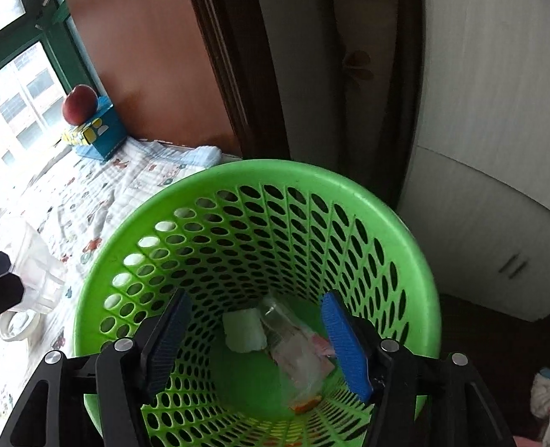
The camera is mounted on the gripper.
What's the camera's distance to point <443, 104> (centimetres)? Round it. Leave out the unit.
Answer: 31
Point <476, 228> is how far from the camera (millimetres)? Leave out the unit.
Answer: 438
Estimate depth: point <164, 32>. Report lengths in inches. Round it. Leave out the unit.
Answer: 8
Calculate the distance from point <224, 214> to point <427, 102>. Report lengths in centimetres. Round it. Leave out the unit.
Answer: 36
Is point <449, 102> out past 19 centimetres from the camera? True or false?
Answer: True
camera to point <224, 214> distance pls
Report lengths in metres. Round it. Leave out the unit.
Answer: 0.26
